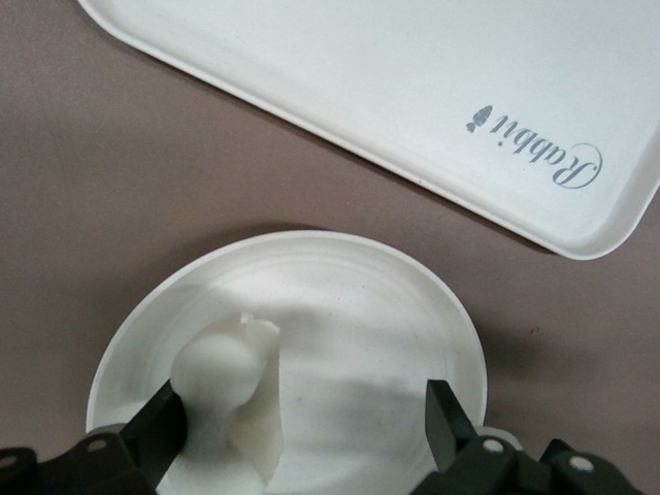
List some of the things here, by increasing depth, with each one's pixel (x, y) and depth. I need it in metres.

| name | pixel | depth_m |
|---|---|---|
| white soft object | [226, 376] | 0.134 |
| white rectangular tray | [539, 120] | 0.205 |
| white round plate | [364, 325] | 0.208 |

